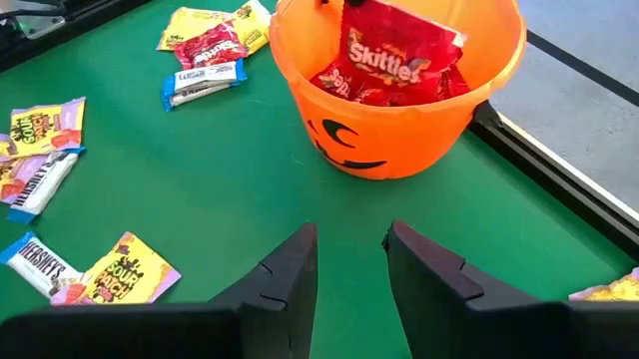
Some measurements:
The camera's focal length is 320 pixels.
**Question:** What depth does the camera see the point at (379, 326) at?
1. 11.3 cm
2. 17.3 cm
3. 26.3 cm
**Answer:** 3. 26.3 cm

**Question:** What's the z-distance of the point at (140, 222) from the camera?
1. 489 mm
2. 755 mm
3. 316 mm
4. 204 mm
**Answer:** 3. 316 mm

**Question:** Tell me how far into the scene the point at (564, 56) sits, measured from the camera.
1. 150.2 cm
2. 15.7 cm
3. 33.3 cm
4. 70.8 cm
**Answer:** 1. 150.2 cm

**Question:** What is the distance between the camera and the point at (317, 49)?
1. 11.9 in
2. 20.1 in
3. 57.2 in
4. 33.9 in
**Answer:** 1. 11.9 in

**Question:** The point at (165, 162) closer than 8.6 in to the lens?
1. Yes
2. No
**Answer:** 2. No

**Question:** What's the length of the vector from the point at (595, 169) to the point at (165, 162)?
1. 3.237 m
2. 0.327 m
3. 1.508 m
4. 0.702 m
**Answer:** 3. 1.508 m

